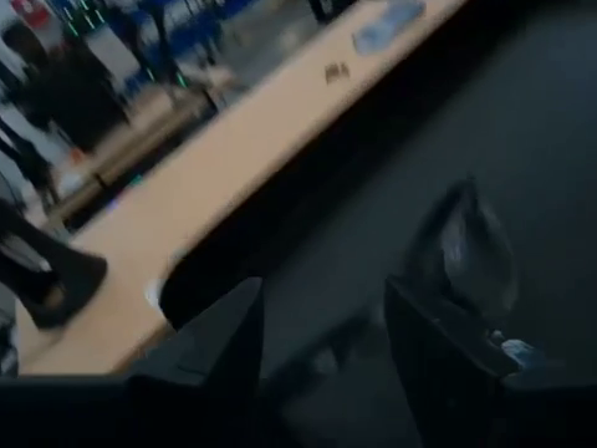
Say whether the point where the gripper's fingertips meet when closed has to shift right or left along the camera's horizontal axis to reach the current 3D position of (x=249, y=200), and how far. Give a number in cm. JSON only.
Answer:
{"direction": "left", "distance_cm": 4.0}

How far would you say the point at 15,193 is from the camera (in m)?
2.777

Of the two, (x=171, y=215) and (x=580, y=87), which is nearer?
(x=580, y=87)

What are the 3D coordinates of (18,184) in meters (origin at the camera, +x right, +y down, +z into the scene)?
(-1.990, -0.278, 2.794)

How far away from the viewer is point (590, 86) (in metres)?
0.260

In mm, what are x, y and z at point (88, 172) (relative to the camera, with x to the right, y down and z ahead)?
(-1192, -293, 2259)

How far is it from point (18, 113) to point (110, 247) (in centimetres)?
189.2

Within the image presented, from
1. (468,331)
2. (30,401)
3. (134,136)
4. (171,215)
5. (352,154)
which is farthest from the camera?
(134,136)

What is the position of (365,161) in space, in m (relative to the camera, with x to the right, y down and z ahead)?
(0.050, -0.047, 0.307)

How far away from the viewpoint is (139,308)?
993 mm

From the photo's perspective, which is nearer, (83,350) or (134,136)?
(83,350)

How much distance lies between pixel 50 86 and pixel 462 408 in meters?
2.899

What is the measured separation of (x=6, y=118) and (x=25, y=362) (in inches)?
83.73

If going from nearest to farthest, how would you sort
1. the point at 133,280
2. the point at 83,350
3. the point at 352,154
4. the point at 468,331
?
the point at 468,331
the point at 352,154
the point at 83,350
the point at 133,280

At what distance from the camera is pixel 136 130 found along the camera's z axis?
244.1 cm

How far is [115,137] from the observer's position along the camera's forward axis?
2.521m

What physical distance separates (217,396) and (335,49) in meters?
1.694

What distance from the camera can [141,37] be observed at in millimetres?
2962

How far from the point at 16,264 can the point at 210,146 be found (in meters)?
0.728

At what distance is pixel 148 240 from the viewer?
121.2 centimetres

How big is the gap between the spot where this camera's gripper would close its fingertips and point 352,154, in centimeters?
21.2

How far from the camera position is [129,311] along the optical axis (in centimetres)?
100.0

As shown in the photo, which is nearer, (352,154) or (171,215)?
(352,154)

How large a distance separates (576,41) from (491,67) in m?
0.056

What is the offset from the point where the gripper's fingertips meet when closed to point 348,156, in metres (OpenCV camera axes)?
(0.030, -0.071, 0.195)

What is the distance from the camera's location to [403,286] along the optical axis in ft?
0.325

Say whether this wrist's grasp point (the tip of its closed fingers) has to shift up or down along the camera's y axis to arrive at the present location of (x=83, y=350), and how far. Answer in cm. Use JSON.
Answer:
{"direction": "down", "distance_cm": 29.2}
